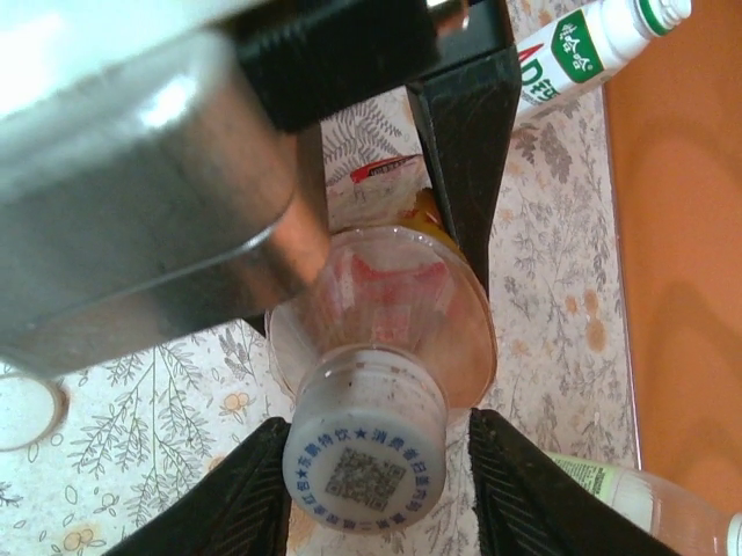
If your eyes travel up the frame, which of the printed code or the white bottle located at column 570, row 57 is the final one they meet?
the white bottle
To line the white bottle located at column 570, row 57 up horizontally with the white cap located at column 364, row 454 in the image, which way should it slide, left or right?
left
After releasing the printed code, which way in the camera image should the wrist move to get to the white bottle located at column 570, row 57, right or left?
right
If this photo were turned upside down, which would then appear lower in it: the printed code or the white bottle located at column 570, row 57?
the white bottle
